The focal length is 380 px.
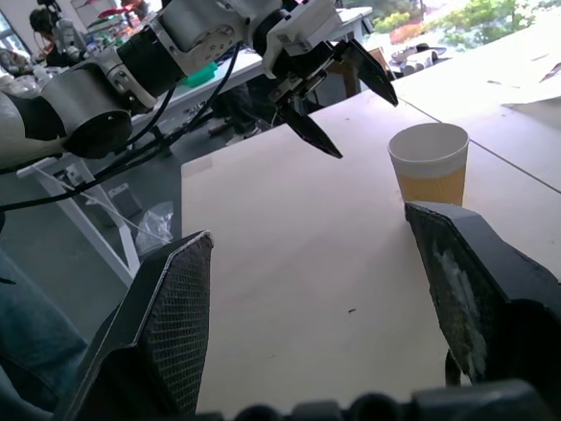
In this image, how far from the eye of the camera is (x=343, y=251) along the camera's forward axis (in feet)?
1.305

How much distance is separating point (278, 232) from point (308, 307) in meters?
0.128

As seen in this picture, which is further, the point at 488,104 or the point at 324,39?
the point at 488,104

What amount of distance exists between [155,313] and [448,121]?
1.896 feet

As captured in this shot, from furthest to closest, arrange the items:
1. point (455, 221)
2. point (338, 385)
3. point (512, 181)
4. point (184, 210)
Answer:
point (184, 210) > point (512, 181) > point (338, 385) > point (455, 221)

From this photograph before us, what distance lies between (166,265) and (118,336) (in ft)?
0.059

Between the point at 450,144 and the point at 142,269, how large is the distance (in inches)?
14.71

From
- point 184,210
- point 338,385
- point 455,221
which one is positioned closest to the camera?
point 455,221

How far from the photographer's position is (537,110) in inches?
20.30

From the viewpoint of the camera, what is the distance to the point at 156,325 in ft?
0.216

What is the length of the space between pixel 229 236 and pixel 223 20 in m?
0.243

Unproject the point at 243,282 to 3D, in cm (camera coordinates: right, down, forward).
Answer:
(-3.9, 7.5, 39.3)

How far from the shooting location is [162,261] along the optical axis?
0.077 m

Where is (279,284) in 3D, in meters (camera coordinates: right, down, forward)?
(-0.001, 0.074, 0.380)

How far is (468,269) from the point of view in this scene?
0.224 ft

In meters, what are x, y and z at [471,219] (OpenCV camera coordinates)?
(0.039, 0.002, 0.077)

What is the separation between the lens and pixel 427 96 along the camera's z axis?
2.117ft

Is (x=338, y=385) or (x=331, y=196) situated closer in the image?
(x=338, y=385)

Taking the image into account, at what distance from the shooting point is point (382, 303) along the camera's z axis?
33.1 centimetres

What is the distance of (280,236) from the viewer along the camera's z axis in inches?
17.53

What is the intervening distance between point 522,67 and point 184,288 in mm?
759

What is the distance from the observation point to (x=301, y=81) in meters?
0.333
